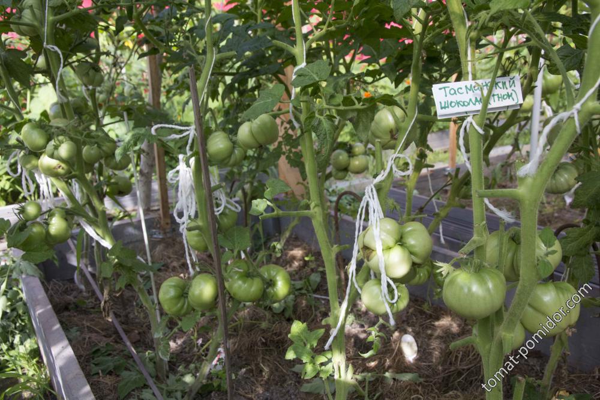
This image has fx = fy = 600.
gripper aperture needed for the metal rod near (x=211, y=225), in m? 0.011 metres
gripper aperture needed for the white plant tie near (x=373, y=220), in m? 0.037 metres
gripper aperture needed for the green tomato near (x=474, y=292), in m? 0.075 metres
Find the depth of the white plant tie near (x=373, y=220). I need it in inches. 31.2 inches
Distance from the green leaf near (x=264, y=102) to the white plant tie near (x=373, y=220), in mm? 226 millimetres
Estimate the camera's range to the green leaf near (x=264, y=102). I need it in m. 0.846 metres
